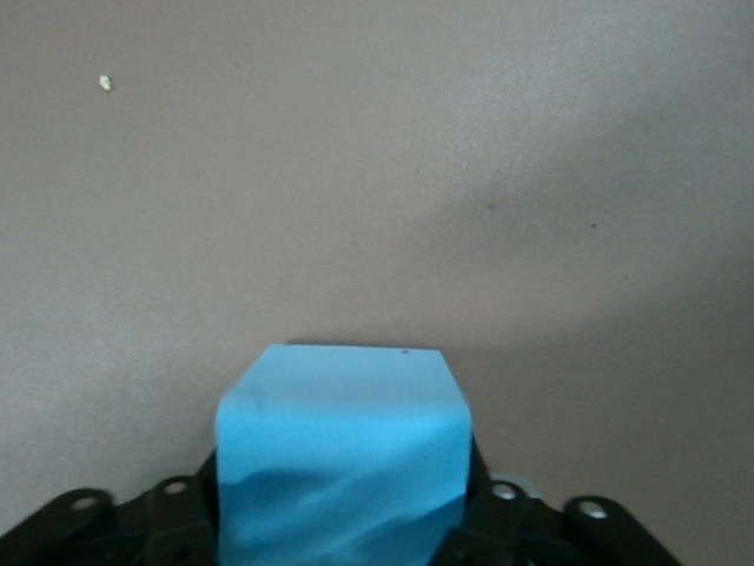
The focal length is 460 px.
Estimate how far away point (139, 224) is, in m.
0.161
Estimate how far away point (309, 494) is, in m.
0.112
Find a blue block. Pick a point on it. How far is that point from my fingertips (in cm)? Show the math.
Where the fingertips would meet: at (352, 460), depth ≈ 16.4 cm
Blue block: at (344, 441), depth ≈ 11.2 cm
Forward = object depth − fingertip depth = 11.2 − 16.4 = -5.2 cm
Right of the fingertips ≈ 0.1 cm
Down from the fingertips ≈ -2.5 cm
Total distance = √(forward² + right² + down²) = √((-5.2)² + 0.1² + (-2.5)²) = 5.8 cm
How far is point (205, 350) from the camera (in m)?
0.166
